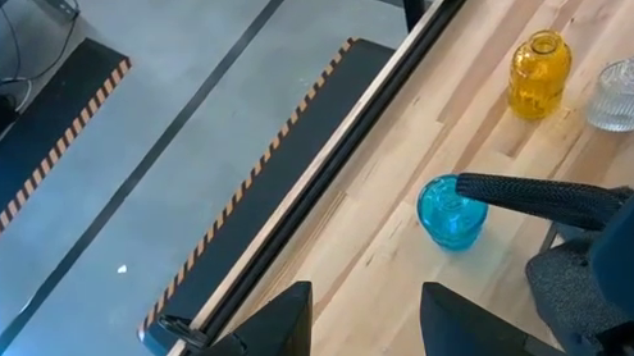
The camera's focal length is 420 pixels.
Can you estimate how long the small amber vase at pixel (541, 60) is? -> I'd say 10.0 cm.
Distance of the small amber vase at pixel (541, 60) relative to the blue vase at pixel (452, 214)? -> Estimated: 19.7 cm.
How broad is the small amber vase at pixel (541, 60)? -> I'd estimate 5.8 cm.
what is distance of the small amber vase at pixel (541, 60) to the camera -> About 43.7 cm from the camera.
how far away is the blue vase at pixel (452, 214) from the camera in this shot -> Approximately 40.7 cm.
